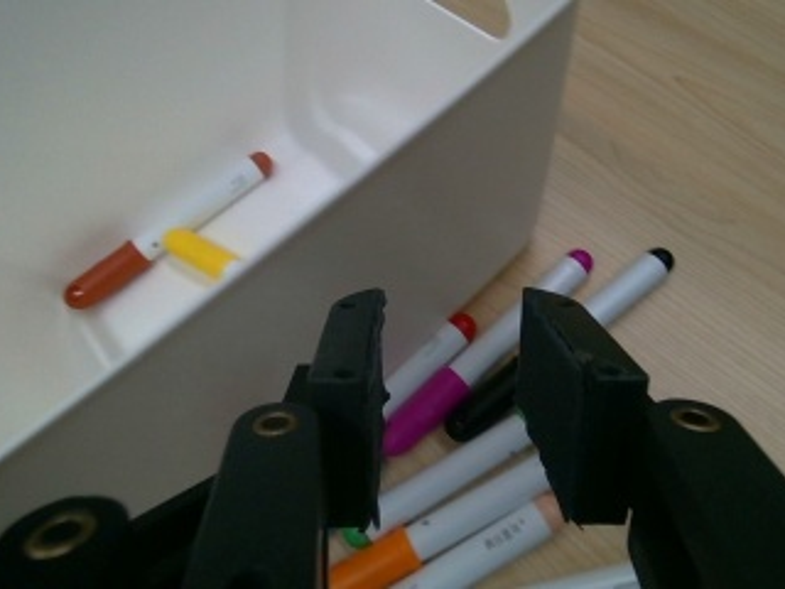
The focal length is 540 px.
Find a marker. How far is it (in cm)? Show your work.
Pixel: (114, 273)
Endpoints: (70, 303), (268, 159)
Span in the image = √((268 - 70)² + (303 - 159)²) = 245 px
Real span ≈ 13.0 cm
Distance from the camera = focal length × real span / span in the image = 540 × 13.0 / 245 = 28.7 cm
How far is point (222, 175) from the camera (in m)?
0.302
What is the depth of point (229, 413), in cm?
16.1
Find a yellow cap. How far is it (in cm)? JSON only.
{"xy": [187, 246], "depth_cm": 28.3}
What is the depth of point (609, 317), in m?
0.243
